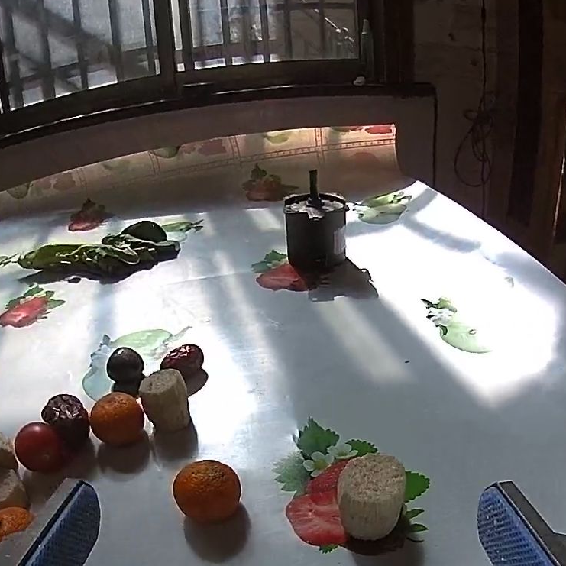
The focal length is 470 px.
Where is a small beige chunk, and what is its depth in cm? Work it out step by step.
Location: (165, 394)
Endpoints: (160, 370), (166, 430)
Apparent size = sqrt((166 - 160)^2 + (430 - 370)^2) = 60 px
Actual size ≈ 3.6 cm
Depth = focal length * actual size / apparent size = 470 * 3.6 / 60 = 28.2 cm
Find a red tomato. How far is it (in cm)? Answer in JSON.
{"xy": [37, 446], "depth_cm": 23.8}
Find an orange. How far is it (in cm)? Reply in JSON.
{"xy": [203, 487], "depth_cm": 20.9}
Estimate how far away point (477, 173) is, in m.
1.359
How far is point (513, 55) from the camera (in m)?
1.083
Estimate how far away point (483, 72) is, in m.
1.175
